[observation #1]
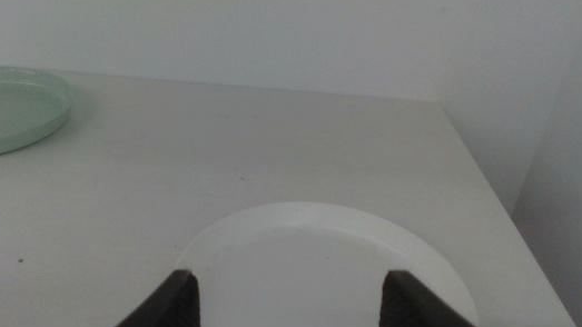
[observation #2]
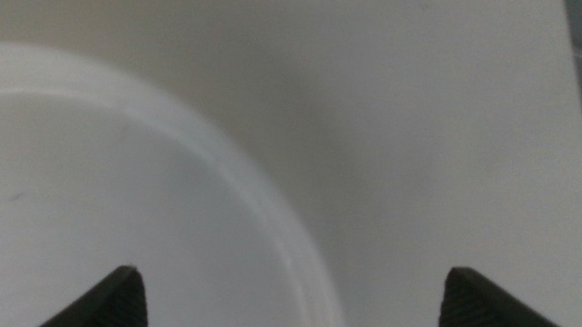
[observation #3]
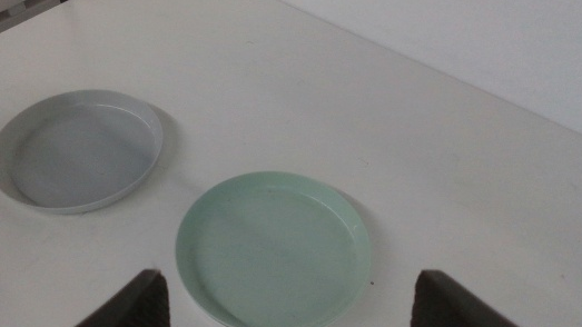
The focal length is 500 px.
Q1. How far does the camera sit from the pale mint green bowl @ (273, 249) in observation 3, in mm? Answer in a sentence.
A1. The depth is 489 millimetres.

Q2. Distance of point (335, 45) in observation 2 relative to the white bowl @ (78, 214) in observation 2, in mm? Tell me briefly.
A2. Estimated: 91 millimetres.

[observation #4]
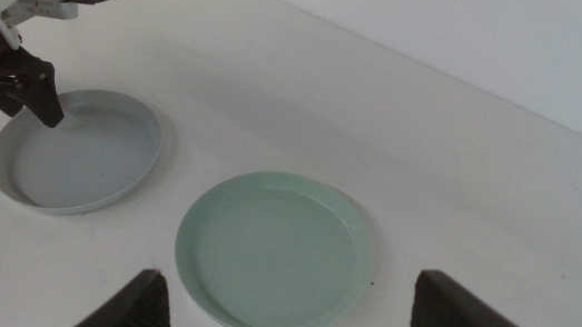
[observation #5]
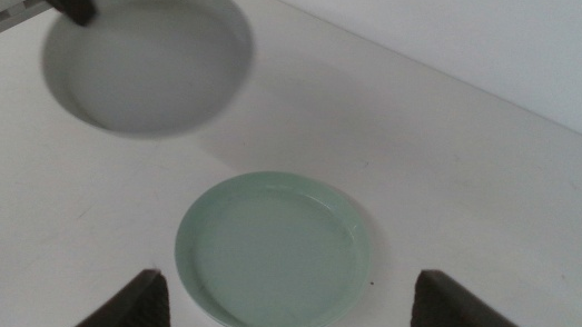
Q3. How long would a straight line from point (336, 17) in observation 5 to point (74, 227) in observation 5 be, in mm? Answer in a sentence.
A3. It's about 482 millimetres.

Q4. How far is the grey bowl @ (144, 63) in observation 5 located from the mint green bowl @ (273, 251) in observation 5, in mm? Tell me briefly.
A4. Roughly 213 millimetres in a straight line.

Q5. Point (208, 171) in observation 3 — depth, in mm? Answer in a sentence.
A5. That's 554 millimetres.

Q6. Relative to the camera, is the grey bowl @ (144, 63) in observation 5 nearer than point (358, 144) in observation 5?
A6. yes

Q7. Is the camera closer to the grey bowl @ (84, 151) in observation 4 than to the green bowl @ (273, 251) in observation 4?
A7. no

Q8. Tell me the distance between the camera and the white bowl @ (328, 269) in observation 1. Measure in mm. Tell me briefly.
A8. Close to 353 millimetres.

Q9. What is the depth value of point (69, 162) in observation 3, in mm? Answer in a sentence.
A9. It's roughly 551 millimetres from the lens.

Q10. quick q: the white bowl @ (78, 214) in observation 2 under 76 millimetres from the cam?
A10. no

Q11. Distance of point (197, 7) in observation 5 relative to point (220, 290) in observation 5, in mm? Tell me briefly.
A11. About 264 millimetres, straight-line.

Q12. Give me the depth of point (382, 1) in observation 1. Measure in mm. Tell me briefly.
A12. Roughly 595 millimetres from the viewpoint.

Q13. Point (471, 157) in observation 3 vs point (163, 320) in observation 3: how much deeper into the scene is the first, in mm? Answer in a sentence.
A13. It's 486 millimetres farther away.

